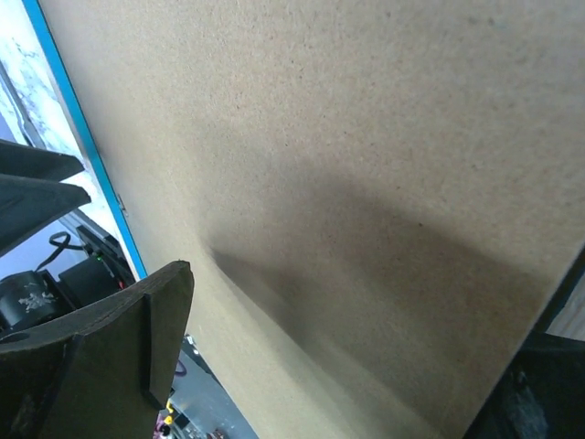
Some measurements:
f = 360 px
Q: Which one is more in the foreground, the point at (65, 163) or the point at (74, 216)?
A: The point at (65, 163)
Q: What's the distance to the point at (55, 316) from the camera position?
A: 420 millimetres
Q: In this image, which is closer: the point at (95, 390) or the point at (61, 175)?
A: The point at (95, 390)
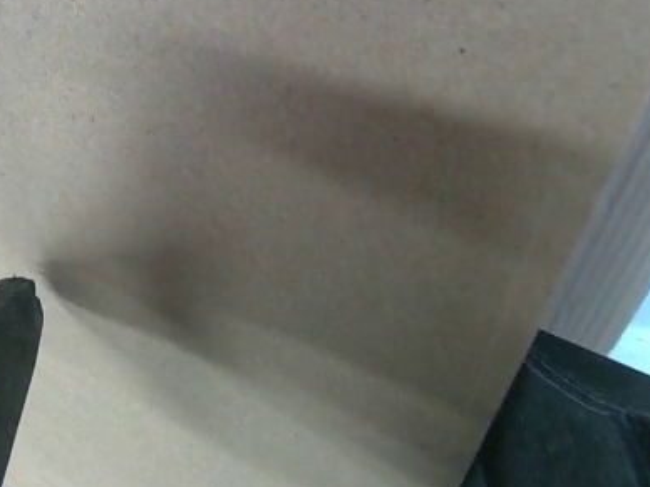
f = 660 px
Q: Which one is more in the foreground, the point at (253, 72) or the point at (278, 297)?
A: The point at (253, 72)
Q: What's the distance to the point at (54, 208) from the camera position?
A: 137 millimetres
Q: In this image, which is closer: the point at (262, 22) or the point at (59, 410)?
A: The point at (262, 22)
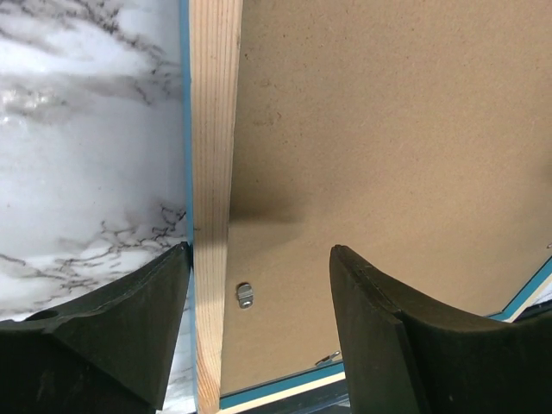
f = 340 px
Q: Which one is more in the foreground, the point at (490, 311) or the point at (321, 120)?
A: The point at (321, 120)
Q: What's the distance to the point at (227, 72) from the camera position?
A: 106 millimetres
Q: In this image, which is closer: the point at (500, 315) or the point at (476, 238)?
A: The point at (476, 238)
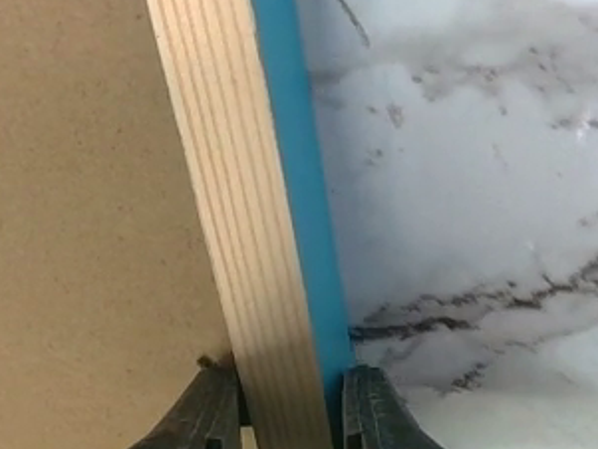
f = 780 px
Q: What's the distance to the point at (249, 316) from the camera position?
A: 133 millimetres
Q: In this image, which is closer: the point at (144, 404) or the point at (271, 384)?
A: The point at (271, 384)
